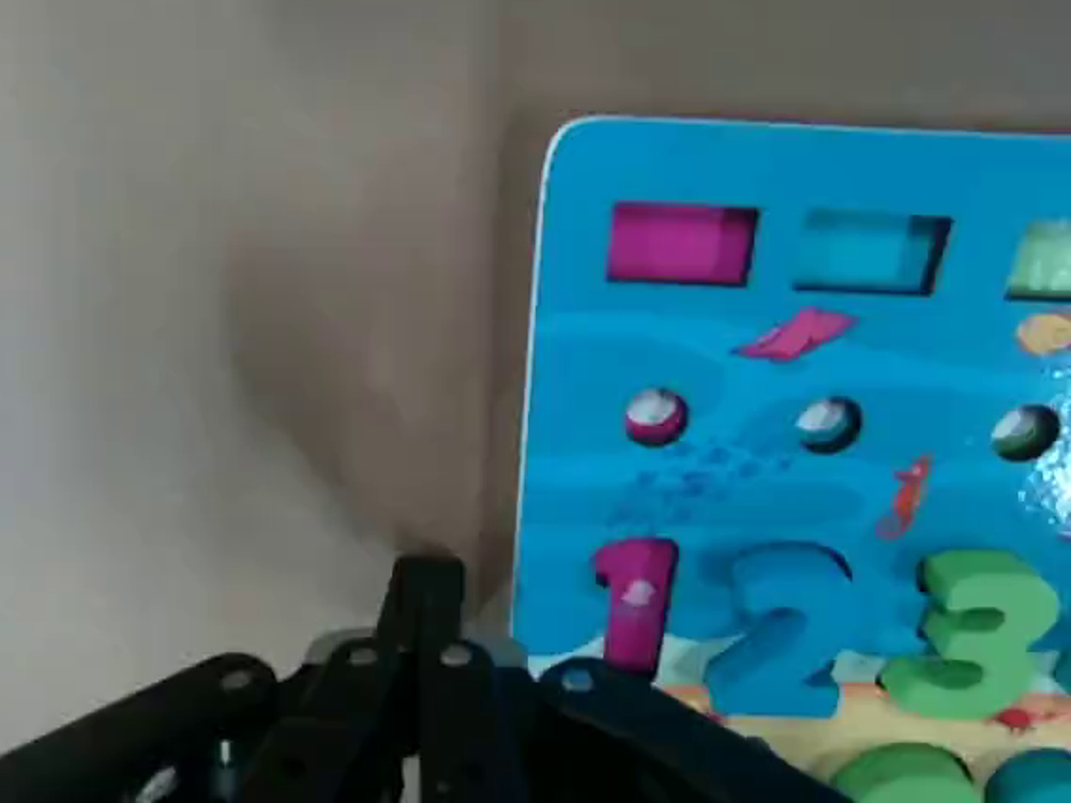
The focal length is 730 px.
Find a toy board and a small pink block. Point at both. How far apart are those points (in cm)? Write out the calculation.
Toy board: pixel (796, 491), depth ≈ 14.3 cm
Small pink block: pixel (662, 242), depth ≈ 12.8 cm
Offset across the image ≈ 5.5 cm
Depth offset = 14.3 - 12.8 = 1.5 cm
Total distance = √(offset across the image² + depth offset²) = √(5.5² + 1.5²) = 5.7 cm
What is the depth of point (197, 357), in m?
0.14
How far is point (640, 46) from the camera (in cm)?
11.9
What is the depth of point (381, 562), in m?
0.15
